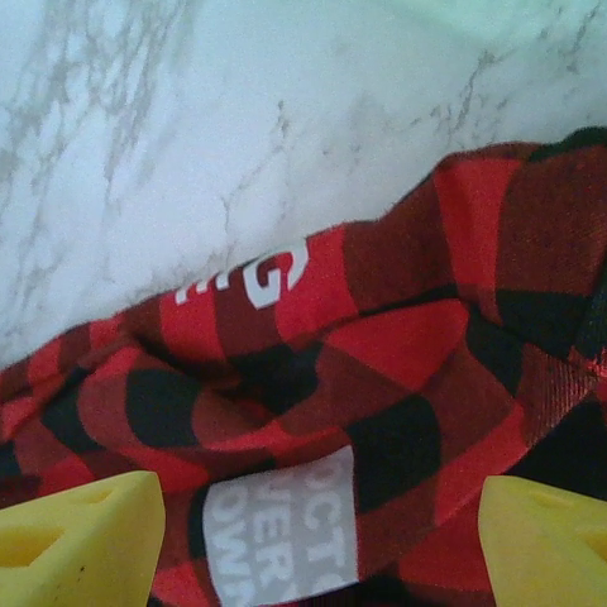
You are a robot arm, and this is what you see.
With fingertips that can travel 60 millimeters in a straight line, would the gripper manage to reach the plaid cloth at (396, 348)?

No

Moving the plaid cloth at (396, 348) horizontally to reach the grey label: right or left?

left

Which way in the image, up or down, should the robot move the grey label to put it at the plaid cloth at (396, 348)?

up

i'm wondering: would 100 millimeters forward leave the fingertips short of the grey label?

No

